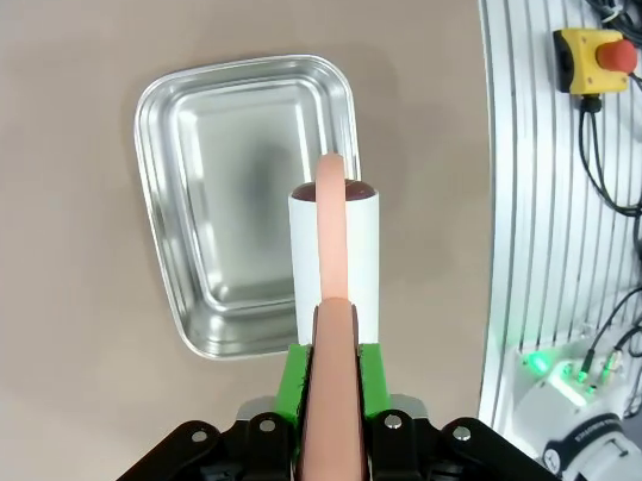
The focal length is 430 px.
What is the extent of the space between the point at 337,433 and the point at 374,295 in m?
0.10

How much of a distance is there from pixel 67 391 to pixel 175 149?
0.800 ft

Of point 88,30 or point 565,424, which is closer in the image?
point 88,30

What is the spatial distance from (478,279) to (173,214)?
24.7 cm

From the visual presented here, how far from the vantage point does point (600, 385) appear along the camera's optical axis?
50.9 cm

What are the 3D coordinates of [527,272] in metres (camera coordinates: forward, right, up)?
(0.521, 0.269, -0.040)

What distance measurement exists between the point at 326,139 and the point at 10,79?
24.8cm

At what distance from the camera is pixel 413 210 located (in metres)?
0.32

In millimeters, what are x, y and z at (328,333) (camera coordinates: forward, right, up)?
(148, 2, -32)

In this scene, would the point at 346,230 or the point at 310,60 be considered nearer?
the point at 346,230

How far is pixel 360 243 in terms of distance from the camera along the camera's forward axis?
0.19 metres

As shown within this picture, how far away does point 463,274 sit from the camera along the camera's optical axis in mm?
345

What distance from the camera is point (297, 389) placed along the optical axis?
0.392 feet

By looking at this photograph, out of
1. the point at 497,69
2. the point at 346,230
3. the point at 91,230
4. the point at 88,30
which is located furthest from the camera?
the point at 497,69

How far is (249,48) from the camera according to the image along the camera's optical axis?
27.4 cm

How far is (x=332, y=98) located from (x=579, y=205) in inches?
16.29

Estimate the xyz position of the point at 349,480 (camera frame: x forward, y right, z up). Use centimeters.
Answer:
(9.0, 0.7, -5.6)

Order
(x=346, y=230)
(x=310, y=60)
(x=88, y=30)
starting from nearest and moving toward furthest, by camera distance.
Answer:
1. (x=346, y=230)
2. (x=310, y=60)
3. (x=88, y=30)

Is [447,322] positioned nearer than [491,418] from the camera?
Yes

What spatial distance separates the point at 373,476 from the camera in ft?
0.27

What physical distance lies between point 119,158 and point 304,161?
0.436ft

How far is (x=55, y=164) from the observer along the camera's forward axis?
277 millimetres

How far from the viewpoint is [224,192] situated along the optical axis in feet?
0.98
